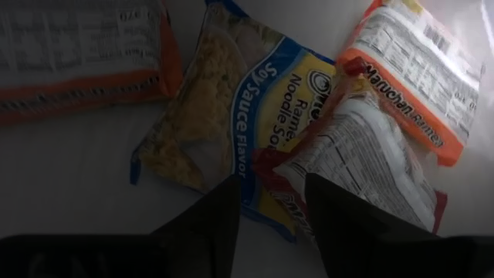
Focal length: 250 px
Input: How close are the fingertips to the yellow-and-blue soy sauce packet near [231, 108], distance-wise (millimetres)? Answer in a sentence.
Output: I estimate 56 mm.
